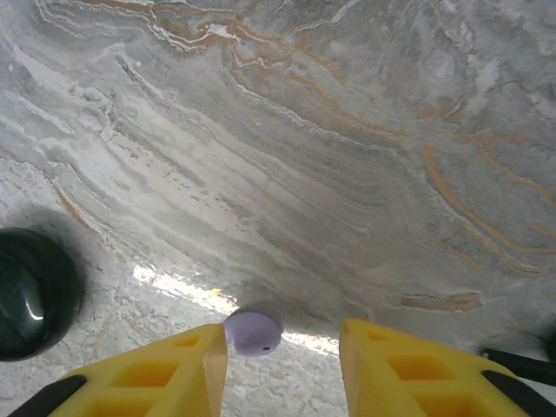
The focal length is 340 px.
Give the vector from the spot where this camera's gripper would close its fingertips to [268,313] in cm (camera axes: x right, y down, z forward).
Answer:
(-0.5, 0.1, 2.5)

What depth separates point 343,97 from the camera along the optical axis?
109 millimetres

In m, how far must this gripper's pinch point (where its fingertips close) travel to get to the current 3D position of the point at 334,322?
0.030

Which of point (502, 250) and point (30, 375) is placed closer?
point (502, 250)

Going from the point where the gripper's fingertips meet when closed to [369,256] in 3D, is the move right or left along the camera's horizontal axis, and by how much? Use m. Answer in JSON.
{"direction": "right", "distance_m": 0.029}

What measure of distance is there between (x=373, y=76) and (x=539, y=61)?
4.7 cm

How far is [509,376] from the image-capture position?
0.061 metres

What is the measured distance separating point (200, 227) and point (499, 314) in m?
0.103

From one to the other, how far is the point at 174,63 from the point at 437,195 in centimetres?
9.8

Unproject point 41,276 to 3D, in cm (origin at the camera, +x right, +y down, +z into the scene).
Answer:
(-8.4, 2.4, 11.9)

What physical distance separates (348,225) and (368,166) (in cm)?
2.0

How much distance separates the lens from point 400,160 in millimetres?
108

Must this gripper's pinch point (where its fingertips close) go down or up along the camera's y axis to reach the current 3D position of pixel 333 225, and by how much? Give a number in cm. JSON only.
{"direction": "up", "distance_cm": 3.0}

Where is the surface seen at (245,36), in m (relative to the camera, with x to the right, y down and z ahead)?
(-0.011, -0.057, 0.112)

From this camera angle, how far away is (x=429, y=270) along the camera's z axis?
0.359 ft

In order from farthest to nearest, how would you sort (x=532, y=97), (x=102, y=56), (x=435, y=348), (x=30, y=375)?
(x=30, y=375)
(x=102, y=56)
(x=532, y=97)
(x=435, y=348)

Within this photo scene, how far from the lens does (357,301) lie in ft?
0.376

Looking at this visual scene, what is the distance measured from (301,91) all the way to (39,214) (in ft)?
0.368

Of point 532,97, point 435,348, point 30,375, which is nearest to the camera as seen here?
point 435,348

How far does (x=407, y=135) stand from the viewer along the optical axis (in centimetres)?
10.6

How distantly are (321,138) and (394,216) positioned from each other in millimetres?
35

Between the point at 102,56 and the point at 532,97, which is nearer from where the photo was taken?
the point at 532,97

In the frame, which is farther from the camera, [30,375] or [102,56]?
[30,375]

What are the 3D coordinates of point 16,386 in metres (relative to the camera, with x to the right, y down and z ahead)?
(-0.112, 0.076, 0.144)

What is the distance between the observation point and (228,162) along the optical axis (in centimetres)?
11.7

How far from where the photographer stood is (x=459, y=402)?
5.9cm

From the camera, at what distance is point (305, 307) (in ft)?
0.388
